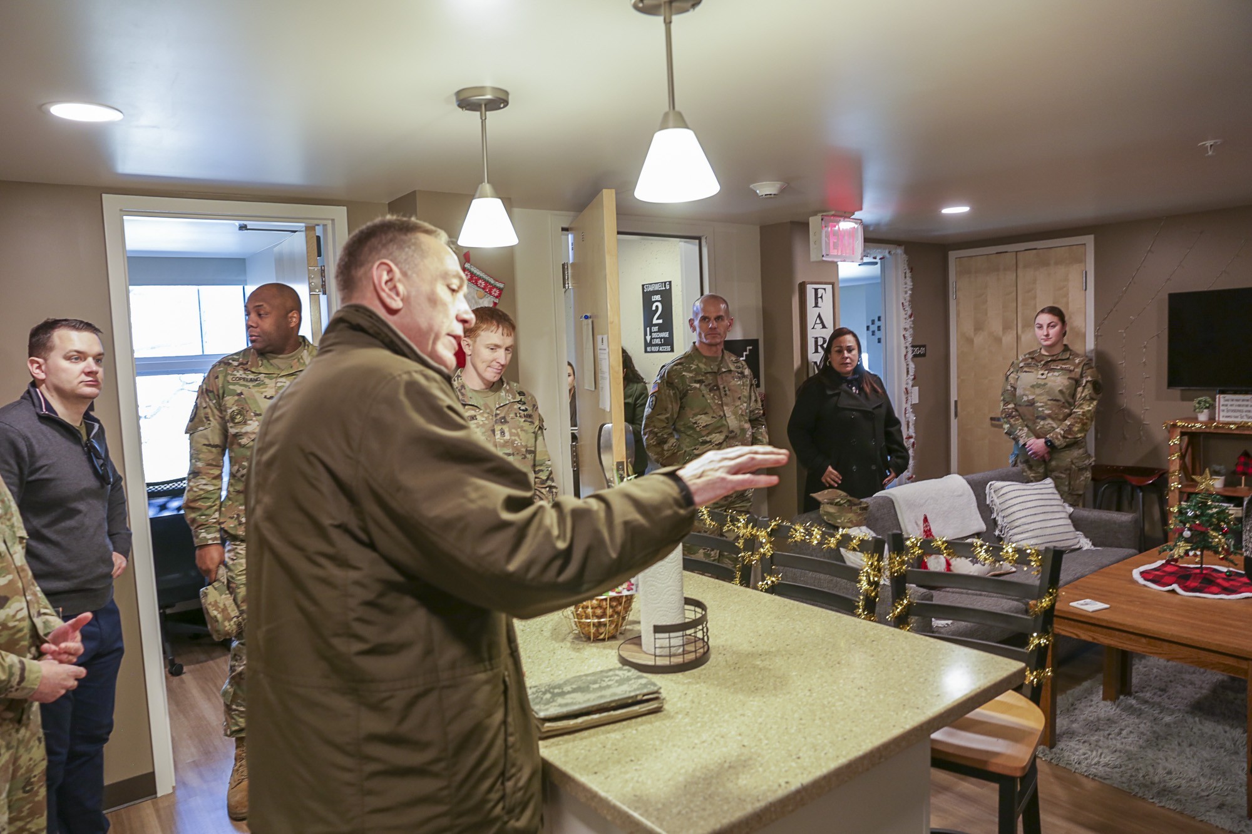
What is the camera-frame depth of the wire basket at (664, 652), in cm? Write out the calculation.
Edges: (621, 663), (705, 604)
Physical span across the view ≈ 19.4 cm
Span in the image = √((705 - 621)² + (663 - 604)²) = 103 px
Focal length ≈ 810 px
Depth = focal length × physical span / span in the image = 810 × 19.4 / 103 = 152.6 cm
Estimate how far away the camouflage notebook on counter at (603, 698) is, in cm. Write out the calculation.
Edges: (533, 713), (657, 684)
Physical span across the view ≈ 20.9 cm
Span in the image = √((657 - 533)² + (713 - 684)²) = 127 px
Depth = focal length × physical span / span in the image = 810 × 20.9 / 127 = 133.3 cm
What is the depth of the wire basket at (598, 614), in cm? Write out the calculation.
Edges: (570, 610), (630, 610)
Physical span across the view ≈ 12.5 cm
Span in the image = 630 - 570 = 60 px
Depth = focal length × physical span / span in the image = 810 × 12.5 / 60 = 168.8 cm
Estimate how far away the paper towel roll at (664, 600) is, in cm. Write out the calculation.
Edges: (675, 547), (680, 652)
Physical span across the view ≈ 20.0 cm
Span in the image = √((680 - 675)² + (652 - 547)²) = 105 px
Depth = focal length × physical span / span in the image = 810 × 20.0 / 105 = 154.3 cm
